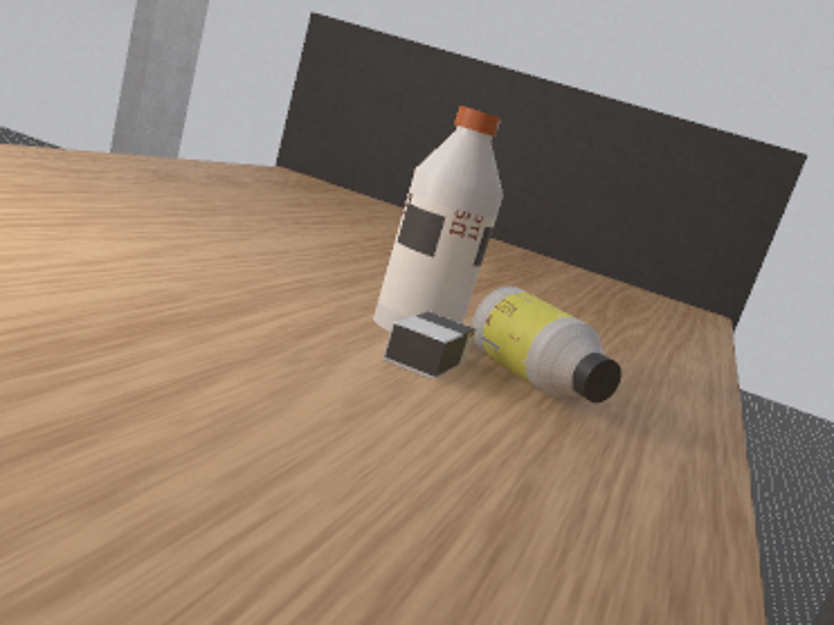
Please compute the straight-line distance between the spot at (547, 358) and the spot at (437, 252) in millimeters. roughly 112 millimeters
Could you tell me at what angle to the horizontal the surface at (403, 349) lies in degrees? roughly 90°
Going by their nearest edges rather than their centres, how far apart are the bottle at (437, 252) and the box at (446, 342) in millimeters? roughly 13 millimeters
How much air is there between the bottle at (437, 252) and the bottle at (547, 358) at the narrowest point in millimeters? roughly 12 millimeters
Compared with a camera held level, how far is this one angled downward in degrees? roughly 12°
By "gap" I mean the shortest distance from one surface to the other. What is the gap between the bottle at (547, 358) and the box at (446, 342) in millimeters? roughly 16 millimeters
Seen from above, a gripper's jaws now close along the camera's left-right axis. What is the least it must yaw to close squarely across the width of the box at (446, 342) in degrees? roughly 17°
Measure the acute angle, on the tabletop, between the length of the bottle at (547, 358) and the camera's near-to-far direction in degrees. roughly 34°
